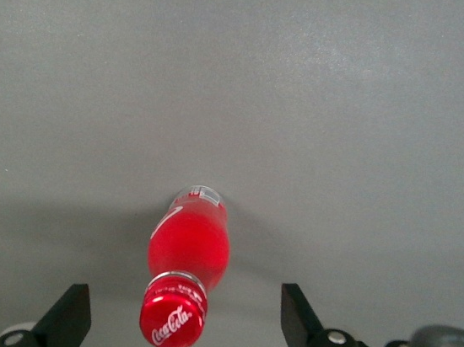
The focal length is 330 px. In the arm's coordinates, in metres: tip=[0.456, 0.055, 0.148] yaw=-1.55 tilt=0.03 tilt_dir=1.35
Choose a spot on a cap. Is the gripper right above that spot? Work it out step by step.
Cap: pixel (174, 322)
Going straight down, the gripper lands at: (181, 290)
Offset right in the image ≈ 0.000 m
Offset up in the image ≈ 0.002 m
Image right, in the arm's axes = (cos(yaw), sin(yaw)) = (cos(-1.55), sin(-1.55)) = (0.021, -1.000)
Image up, in the arm's axes = (-sin(yaw), cos(yaw)) = (1.000, 0.021)
Move = offset right × image right + offset up × image up = 0.000 × (0.021, -1.000) + 0.002 × (1.000, 0.021) = (0.002, 0.000) m
New position = tip + move = (0.456, 0.055) + (0.002, 0.000) = (0.458, 0.055) m
Distance to move = √(0.002² + 0.000²) = 0.002 m
Lined up (within 0.02 m)? 0.002 < 0.02, so yes
